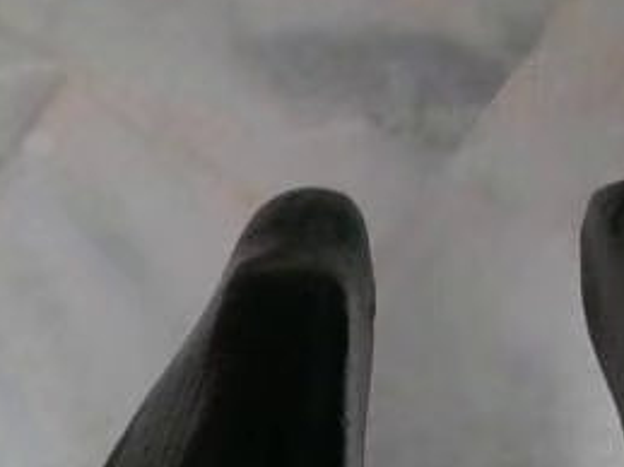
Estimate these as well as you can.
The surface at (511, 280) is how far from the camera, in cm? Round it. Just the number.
66
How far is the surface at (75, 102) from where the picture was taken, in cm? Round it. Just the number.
75
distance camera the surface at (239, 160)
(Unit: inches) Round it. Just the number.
28
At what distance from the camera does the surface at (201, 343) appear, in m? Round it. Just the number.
0.07
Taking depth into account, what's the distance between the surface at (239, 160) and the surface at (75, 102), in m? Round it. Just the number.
0.14
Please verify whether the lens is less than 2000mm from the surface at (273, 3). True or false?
true
